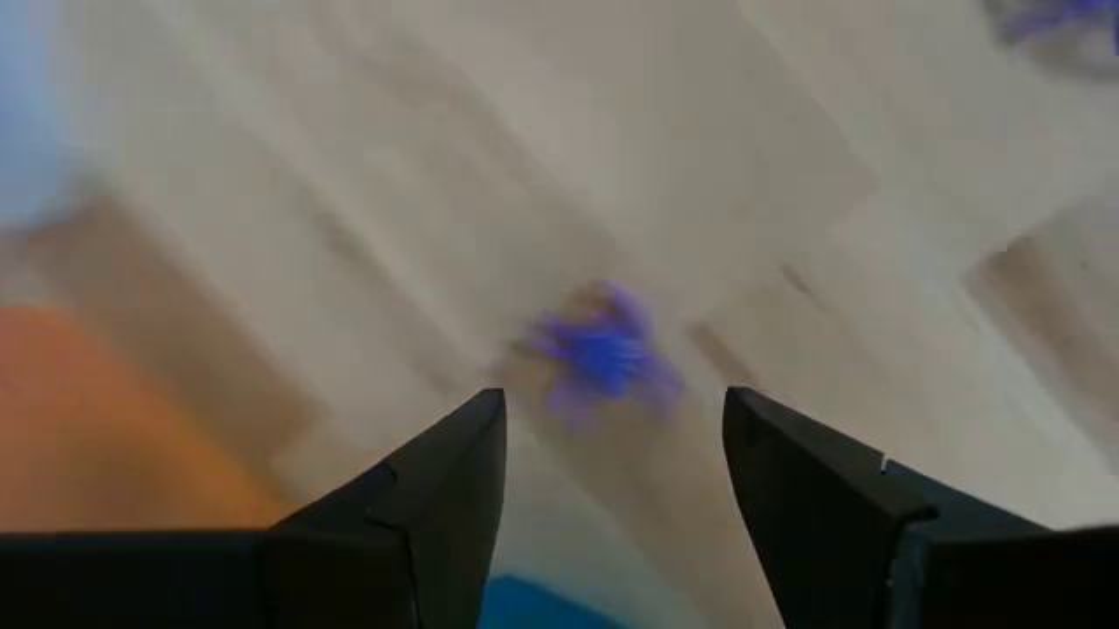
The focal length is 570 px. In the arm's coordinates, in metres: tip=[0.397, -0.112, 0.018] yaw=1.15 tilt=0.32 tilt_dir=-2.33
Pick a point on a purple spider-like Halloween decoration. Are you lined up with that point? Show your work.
Purple spider-like Halloween decoration: at (600, 346)
Where the gripper would land: (645, 371)
Error right in the image: about -0.010 m
Error up in the image: about 0.005 m
Image right, in the arm's axes = (cos(yaw), sin(yaw)) = (cos(1.15), sin(1.15)) = (0.408, 0.913)
Image up, in the arm's axes = (-sin(yaw), cos(yaw)) = (-0.913, 0.408)
Move = error right * image right + error up * image up = -0.010 * (0.408, 0.913) + 0.005 * (-0.913, 0.408) = (-0.009, -0.007) m
Target = tip + move = (0.397, -0.112) + (-0.009, -0.007) = (0.388, -0.119) m
Distance to move = sqrt((-0.009)^2 + (-0.007)^2) = 0.011 m
Lined up (within 0.02 m)? 0.011 < 0.02, so yes
